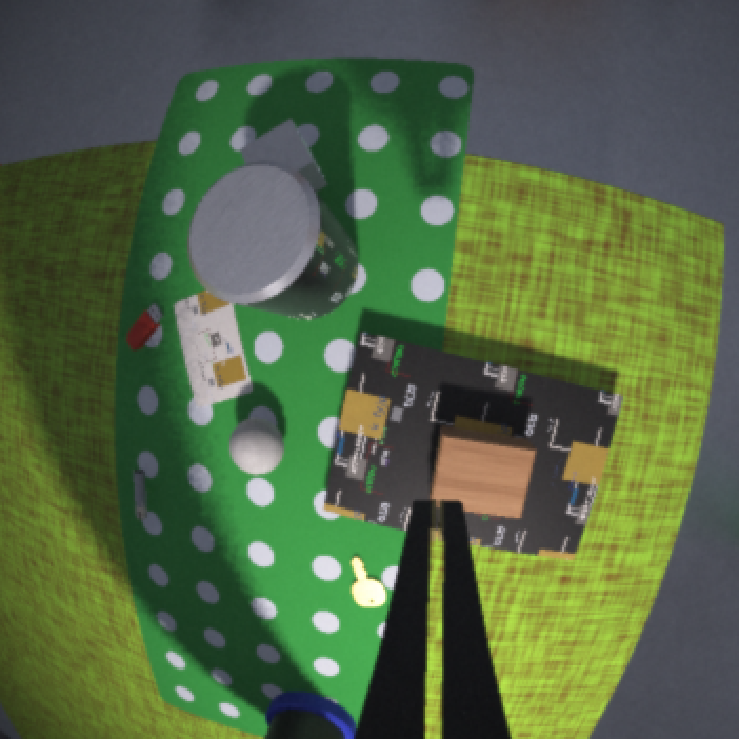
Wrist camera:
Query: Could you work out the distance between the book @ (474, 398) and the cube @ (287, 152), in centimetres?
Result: 20.9 centimeters
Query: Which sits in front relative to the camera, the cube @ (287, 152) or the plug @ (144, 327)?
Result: The cube
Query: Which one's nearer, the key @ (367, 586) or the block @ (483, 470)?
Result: The block
